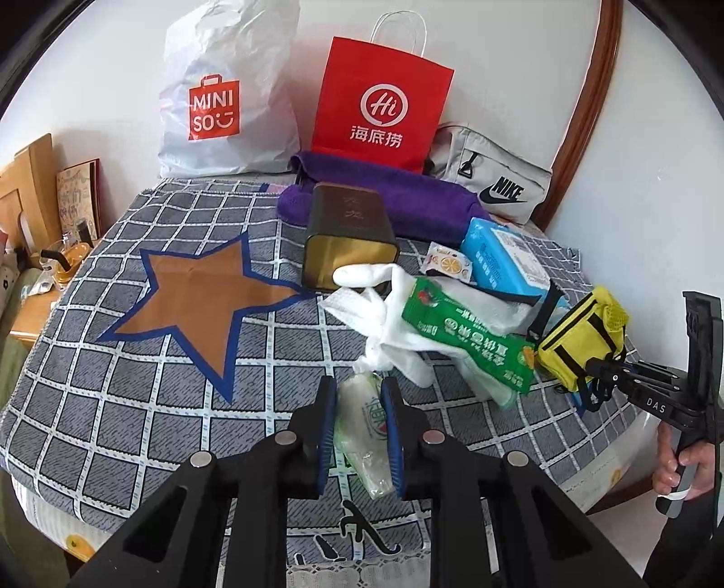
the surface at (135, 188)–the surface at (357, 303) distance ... 68cm
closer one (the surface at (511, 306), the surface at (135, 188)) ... the surface at (511, 306)
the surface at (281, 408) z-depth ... 17cm
